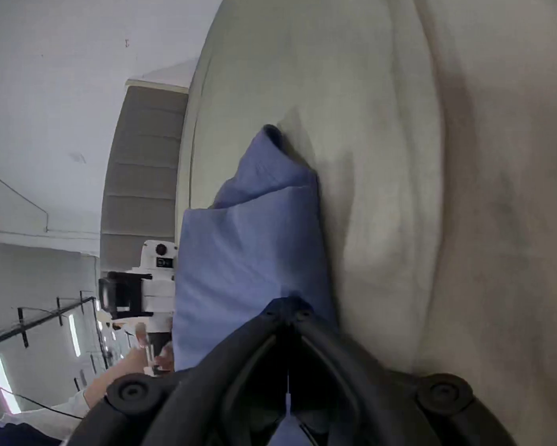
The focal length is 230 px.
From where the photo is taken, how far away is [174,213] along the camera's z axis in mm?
944

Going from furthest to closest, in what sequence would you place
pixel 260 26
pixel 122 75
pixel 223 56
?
1. pixel 122 75
2. pixel 223 56
3. pixel 260 26

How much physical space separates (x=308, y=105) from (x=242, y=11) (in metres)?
0.33

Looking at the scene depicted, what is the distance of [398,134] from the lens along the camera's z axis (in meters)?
0.07

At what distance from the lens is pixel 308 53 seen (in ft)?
0.35

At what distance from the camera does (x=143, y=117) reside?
921 millimetres

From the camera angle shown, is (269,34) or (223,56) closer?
(269,34)

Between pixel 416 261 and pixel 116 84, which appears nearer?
pixel 416 261

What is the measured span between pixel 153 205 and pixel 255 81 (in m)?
0.91

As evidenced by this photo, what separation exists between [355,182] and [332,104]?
1.63 inches

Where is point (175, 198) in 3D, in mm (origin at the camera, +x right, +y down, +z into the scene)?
(-471, -104, 956)

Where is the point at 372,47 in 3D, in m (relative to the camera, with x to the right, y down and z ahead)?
(0.039, -0.074, 0.070)

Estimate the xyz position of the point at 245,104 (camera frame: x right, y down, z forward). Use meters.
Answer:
(-0.033, -0.112, 0.193)

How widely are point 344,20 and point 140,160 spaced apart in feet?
3.53

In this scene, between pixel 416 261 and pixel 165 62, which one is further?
pixel 165 62

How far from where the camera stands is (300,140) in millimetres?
119

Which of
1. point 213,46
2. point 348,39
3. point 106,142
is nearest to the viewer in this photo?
point 348,39

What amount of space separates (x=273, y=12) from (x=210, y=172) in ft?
0.69

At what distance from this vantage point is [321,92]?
100mm

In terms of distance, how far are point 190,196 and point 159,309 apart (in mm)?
264

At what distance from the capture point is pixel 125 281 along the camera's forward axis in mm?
206

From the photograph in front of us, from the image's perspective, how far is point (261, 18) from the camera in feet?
0.58

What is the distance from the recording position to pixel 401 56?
0.195ft
